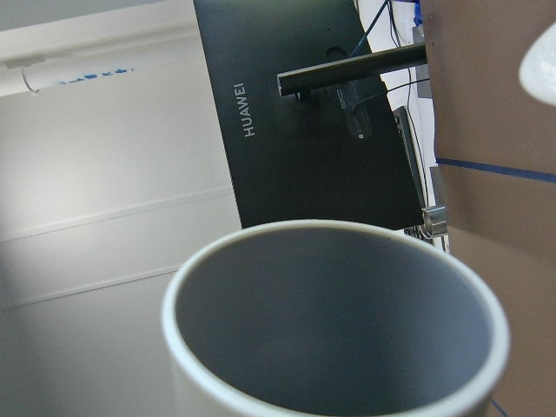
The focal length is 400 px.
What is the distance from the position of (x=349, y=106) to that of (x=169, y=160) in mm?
2048

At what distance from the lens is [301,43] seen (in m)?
0.768

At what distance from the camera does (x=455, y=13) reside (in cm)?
53.4

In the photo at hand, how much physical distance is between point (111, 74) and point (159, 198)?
81.4 cm

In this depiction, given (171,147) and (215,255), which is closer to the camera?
(215,255)

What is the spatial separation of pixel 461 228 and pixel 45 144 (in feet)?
8.588

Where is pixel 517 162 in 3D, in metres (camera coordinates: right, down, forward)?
(0.287, -0.053, 0.482)

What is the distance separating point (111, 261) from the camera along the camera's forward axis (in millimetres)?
2634

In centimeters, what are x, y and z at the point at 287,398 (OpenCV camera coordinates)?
(0.3, 7.3, 15.4)

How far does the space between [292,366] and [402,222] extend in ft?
1.919

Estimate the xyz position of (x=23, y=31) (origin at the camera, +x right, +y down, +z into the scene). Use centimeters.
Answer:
(-115.5, -79.5, 180.8)

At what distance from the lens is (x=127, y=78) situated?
8.293ft

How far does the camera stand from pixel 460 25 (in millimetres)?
532

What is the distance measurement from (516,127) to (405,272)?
42.4 cm

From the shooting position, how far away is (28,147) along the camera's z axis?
8.267 ft

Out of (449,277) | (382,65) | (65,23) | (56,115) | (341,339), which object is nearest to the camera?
(449,277)

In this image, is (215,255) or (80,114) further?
(80,114)

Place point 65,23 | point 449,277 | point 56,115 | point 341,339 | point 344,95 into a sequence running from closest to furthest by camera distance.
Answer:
point 449,277 → point 341,339 → point 344,95 → point 65,23 → point 56,115

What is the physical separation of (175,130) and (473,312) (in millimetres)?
2625

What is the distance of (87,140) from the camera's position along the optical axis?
2547mm

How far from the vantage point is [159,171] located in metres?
2.603

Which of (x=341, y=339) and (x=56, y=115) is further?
(x=56, y=115)

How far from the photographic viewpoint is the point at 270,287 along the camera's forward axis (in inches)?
5.63
